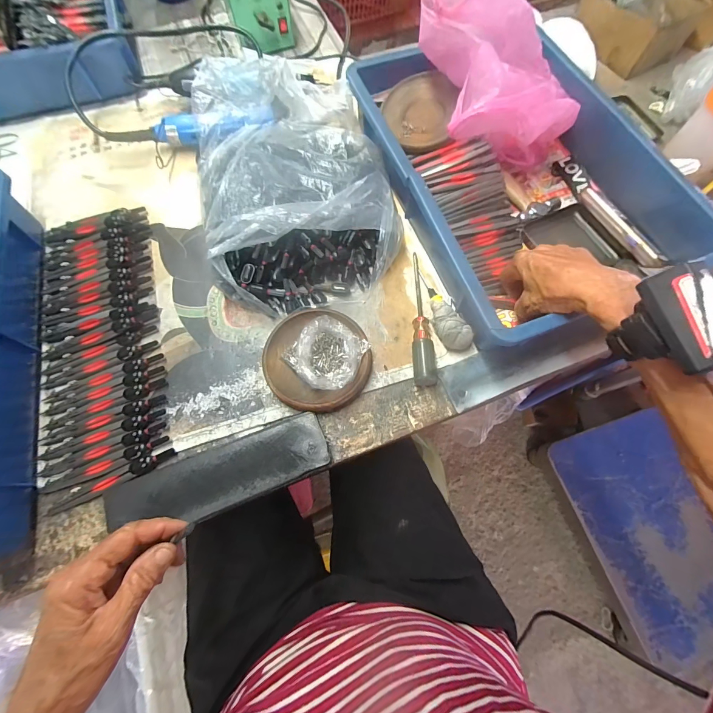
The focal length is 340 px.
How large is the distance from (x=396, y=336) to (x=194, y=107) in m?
0.403

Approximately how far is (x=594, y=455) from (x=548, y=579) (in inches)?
13.26

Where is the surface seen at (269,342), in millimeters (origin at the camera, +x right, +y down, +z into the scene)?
(-97, -15, 374)

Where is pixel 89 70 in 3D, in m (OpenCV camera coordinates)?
(-0.374, -0.400, 0.472)

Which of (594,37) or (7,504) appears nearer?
(7,504)

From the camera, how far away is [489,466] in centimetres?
95.6

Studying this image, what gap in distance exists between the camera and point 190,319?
0.404 m

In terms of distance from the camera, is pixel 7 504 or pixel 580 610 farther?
pixel 580 610

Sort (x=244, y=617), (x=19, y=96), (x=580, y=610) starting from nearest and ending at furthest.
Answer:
(x=244, y=617)
(x=19, y=96)
(x=580, y=610)

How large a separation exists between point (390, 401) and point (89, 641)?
0.929 feet

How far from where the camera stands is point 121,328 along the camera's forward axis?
14.68 inches

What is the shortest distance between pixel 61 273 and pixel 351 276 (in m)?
0.350

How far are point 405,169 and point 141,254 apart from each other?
1.093 feet

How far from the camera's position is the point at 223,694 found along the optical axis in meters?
0.325

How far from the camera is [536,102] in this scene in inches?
13.72

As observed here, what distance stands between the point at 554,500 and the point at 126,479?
1.005 meters

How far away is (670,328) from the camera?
8.78 inches

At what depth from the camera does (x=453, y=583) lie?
0.369 m

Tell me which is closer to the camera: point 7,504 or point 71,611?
point 71,611

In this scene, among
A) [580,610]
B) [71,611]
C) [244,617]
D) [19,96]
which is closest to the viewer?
[71,611]

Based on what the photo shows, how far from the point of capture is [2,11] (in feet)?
1.457

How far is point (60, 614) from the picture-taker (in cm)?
19.3

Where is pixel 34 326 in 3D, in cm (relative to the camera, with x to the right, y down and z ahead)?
(-36.6, -3.4, 38.3)
